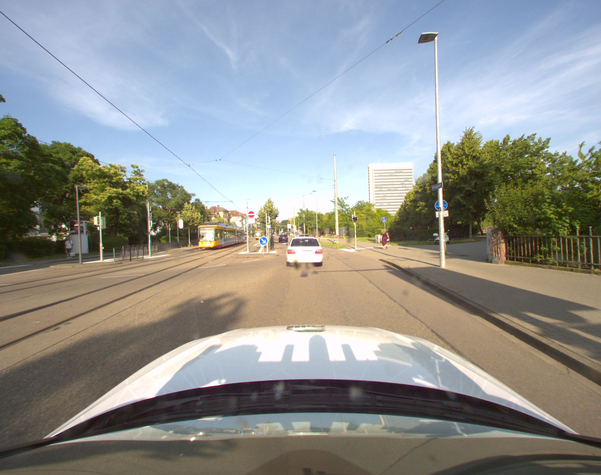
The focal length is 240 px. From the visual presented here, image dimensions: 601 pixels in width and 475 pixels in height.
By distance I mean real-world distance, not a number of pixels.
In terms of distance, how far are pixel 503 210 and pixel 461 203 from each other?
2068 cm

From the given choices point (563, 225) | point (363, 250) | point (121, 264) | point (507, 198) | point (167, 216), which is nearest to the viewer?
point (563, 225)

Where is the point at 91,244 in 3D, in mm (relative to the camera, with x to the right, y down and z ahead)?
(-25294, 890, 29048)

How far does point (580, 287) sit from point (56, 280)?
16.0 metres

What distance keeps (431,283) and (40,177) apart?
2607 centimetres

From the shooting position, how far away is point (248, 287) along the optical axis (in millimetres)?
6915

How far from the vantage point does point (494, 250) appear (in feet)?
29.1

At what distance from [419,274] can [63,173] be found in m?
26.9

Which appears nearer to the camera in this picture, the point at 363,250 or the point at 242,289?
the point at 242,289

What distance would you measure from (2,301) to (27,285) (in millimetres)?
3098

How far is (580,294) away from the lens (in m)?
4.57

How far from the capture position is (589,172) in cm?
2688

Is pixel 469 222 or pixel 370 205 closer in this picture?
pixel 469 222

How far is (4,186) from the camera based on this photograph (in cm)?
1464

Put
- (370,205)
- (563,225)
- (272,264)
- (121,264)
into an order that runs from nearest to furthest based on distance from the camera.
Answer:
(563,225) → (272,264) → (121,264) → (370,205)

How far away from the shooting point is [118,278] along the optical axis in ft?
30.0

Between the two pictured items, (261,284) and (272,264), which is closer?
(261,284)

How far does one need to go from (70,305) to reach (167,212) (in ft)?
170

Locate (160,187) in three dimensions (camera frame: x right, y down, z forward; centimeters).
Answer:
(-3204, -1130, 5433)

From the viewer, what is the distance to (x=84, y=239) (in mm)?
25547

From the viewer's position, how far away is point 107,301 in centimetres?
582

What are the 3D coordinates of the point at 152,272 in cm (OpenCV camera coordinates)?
(-666, 156, 1075)

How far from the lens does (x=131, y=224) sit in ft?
109
